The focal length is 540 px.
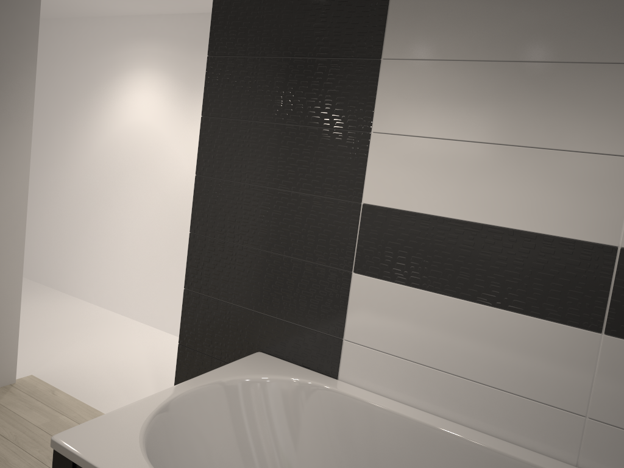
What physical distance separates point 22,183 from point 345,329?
2.09 metres

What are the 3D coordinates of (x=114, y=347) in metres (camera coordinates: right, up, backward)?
(-1.45, -0.96, -3.98)

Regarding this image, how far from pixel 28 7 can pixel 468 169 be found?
2.53 metres

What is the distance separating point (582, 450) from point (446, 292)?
65cm

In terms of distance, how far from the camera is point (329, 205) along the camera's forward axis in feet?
7.25

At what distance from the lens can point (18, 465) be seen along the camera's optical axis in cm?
247

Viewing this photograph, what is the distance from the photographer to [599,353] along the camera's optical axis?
1.72 meters

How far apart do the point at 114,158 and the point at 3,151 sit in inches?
67.4

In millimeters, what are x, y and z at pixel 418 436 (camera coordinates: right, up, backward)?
(384, -789, -1940)

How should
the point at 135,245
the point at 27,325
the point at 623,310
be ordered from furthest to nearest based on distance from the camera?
the point at 135,245 > the point at 27,325 > the point at 623,310

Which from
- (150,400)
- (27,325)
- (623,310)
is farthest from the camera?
(27,325)

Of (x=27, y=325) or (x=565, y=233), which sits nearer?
(x=565, y=233)

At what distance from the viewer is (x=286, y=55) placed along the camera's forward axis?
2.29 meters

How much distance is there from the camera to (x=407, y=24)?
2011 mm

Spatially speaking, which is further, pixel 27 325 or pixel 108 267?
pixel 108 267

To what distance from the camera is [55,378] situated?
11.1ft

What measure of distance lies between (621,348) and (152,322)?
144 inches

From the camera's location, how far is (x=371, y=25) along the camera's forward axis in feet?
6.85

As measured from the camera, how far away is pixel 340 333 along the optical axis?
2.20 m

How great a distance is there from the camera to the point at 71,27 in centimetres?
491

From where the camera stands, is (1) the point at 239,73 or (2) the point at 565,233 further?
(1) the point at 239,73

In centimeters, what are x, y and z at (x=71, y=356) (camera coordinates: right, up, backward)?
(-165, -97, -372)

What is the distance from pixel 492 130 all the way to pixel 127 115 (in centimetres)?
351
